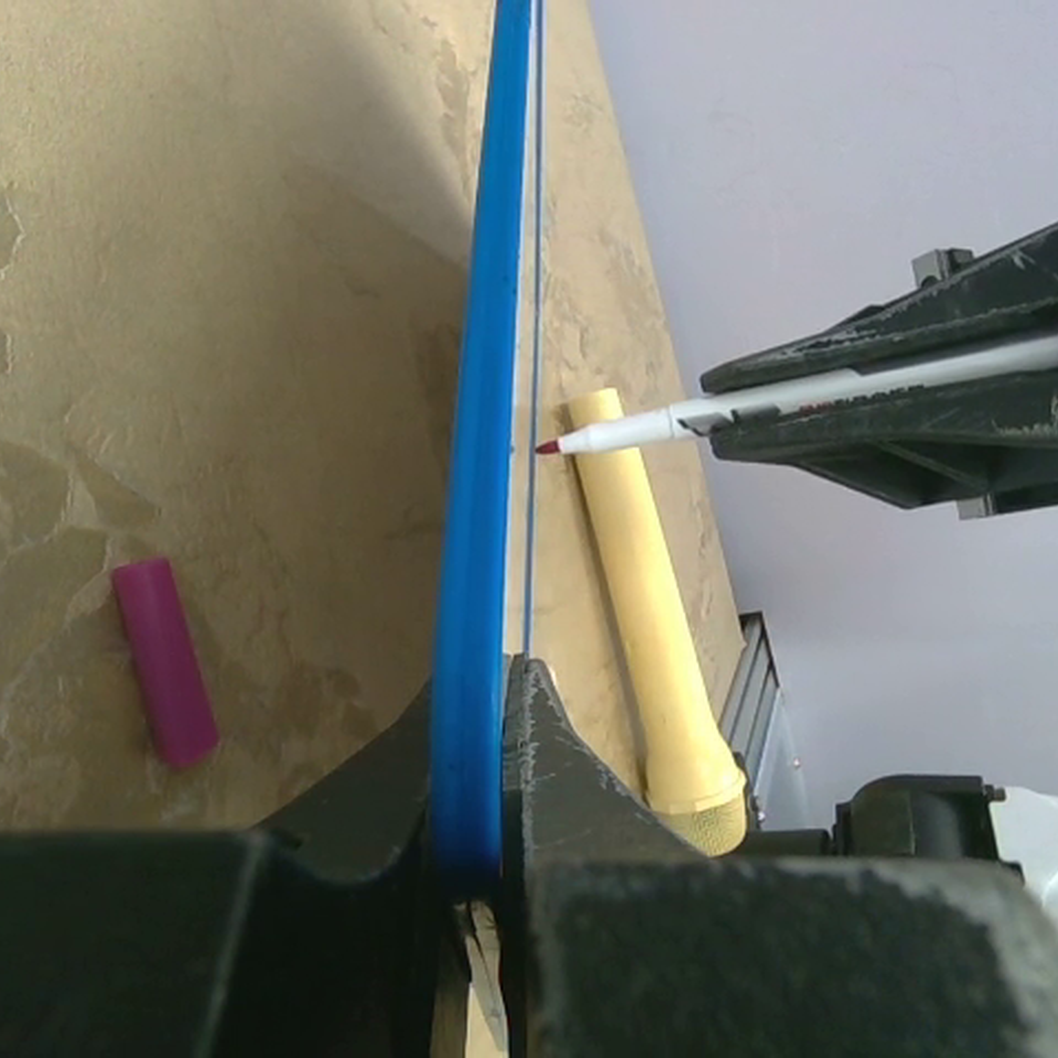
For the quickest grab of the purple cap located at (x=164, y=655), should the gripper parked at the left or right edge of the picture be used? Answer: Left.
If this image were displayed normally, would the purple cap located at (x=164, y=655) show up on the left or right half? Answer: Left.
